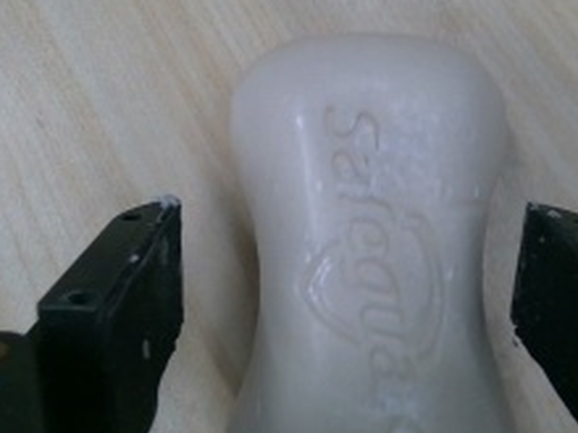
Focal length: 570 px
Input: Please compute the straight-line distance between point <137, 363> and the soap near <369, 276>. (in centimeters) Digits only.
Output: 3.7
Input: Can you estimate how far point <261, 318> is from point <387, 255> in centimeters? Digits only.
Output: 2.4
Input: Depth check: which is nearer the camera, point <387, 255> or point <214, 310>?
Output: point <387, 255>
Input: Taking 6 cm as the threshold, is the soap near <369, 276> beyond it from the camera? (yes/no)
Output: Yes
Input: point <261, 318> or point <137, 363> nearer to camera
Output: point <137, 363>
